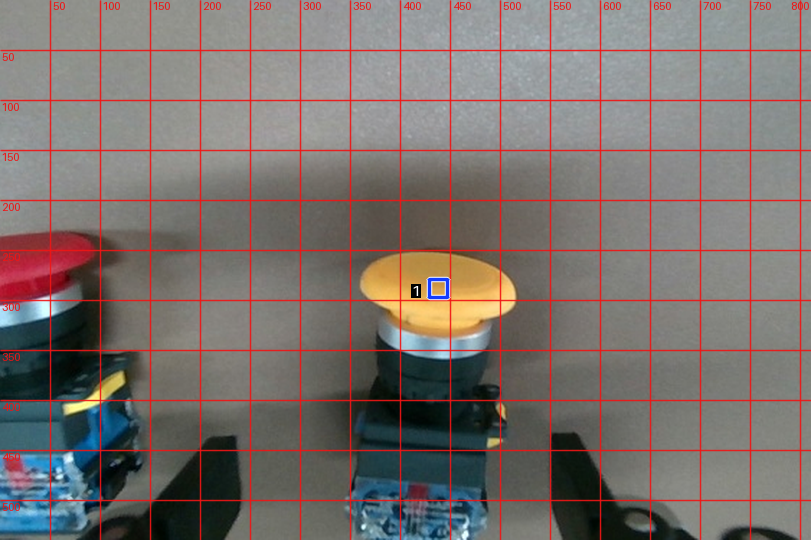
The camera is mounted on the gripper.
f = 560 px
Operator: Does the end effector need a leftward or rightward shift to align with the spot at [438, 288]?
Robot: right
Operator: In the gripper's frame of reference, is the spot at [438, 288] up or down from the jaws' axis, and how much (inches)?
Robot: 2.0 inches up
